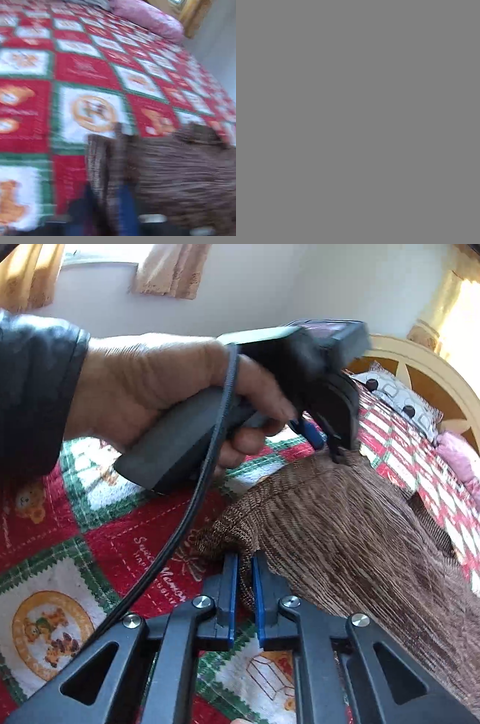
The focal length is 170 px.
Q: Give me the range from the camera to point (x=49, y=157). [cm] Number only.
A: 12
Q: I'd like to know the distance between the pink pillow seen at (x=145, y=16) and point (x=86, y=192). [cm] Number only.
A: 121
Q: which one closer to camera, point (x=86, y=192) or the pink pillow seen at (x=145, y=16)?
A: point (x=86, y=192)
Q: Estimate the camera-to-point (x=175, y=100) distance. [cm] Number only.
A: 32
